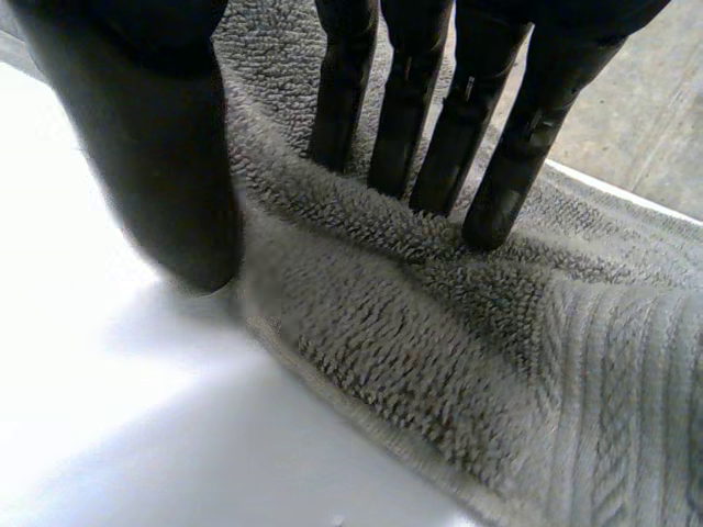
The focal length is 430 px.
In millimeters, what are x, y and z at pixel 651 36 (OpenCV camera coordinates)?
(351, -258, 495)

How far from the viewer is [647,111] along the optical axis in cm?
50.9

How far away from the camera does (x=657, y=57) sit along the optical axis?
494 mm

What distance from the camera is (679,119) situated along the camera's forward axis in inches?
19.28

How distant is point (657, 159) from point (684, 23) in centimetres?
14.6

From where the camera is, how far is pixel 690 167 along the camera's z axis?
1.606ft

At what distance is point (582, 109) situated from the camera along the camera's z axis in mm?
554

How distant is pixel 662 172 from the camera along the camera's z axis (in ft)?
1.667

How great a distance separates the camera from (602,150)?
0.547 metres

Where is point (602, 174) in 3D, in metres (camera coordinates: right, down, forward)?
(0.327, -0.110, 0.551)

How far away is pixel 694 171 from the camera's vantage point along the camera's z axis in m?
0.488

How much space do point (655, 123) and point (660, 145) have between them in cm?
2.7

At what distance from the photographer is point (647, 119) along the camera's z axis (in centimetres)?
51.0

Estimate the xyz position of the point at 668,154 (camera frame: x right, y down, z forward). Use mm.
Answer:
(375, -124, 501)

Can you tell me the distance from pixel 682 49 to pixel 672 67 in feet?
0.060
